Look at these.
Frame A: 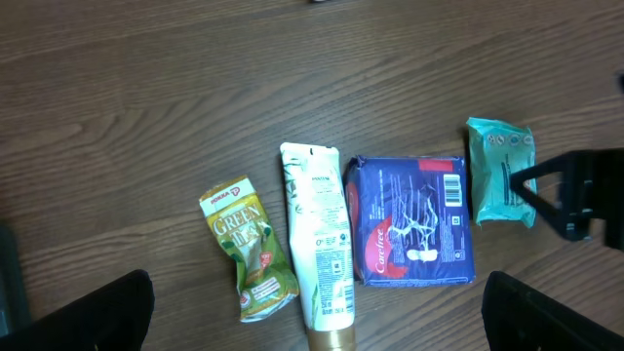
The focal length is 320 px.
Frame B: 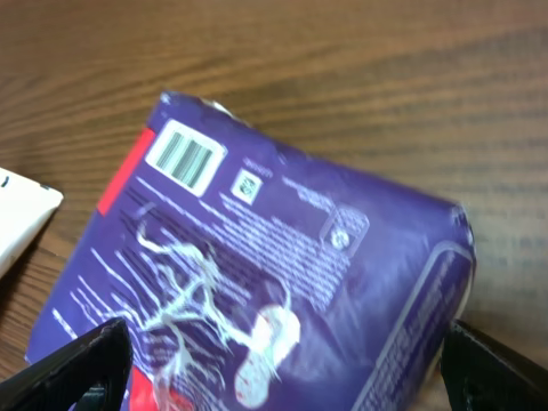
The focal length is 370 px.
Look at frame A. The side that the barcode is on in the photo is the right.
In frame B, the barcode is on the left.
